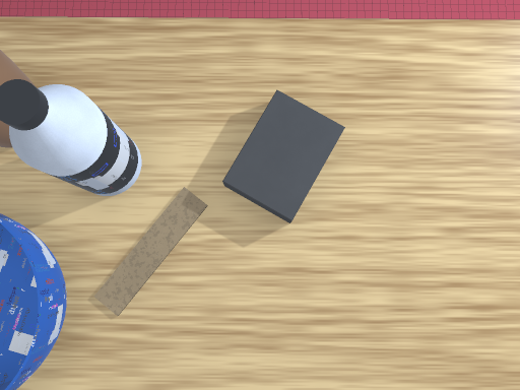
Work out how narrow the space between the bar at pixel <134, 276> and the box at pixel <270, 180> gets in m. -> 0.026 meters
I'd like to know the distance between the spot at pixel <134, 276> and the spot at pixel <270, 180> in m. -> 0.163 meters
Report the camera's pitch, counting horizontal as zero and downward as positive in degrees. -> 82°
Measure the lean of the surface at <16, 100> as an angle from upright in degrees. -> 90°
